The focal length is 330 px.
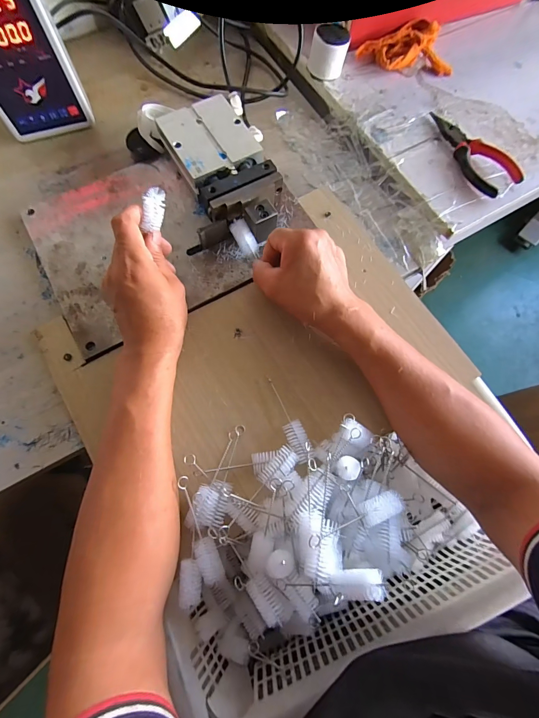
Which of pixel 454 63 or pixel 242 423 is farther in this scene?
pixel 454 63

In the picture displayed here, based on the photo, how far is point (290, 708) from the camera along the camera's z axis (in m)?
0.282

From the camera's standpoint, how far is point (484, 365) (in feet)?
3.946

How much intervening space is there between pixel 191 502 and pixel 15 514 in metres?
0.464

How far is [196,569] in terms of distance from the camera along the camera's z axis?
0.307 meters

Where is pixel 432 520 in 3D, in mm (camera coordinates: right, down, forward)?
(191, 189, 391)

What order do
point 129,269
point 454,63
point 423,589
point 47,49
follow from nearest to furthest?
point 129,269 → point 423,589 → point 47,49 → point 454,63

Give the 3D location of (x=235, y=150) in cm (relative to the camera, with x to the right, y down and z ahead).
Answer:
(-4.3, -26.0, 41.5)

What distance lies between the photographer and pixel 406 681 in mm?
239

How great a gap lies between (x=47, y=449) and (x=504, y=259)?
1.684 meters

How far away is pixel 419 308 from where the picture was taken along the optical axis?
0.402 meters

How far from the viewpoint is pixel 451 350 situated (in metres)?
0.385

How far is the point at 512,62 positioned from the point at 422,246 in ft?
1.402

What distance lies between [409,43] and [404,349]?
1.717ft

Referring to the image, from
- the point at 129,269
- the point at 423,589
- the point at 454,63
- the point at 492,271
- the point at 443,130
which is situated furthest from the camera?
the point at 492,271

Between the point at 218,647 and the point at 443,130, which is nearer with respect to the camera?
the point at 218,647

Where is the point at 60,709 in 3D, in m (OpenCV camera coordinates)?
(-0.137, 0.231, 0.220)

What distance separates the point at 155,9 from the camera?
0.492 m

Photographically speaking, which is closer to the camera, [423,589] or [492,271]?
[423,589]

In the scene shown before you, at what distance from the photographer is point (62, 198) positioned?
0.436 m

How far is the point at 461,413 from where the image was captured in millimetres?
303

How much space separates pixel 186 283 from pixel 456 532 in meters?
0.455

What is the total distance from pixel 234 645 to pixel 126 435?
0.868 ft
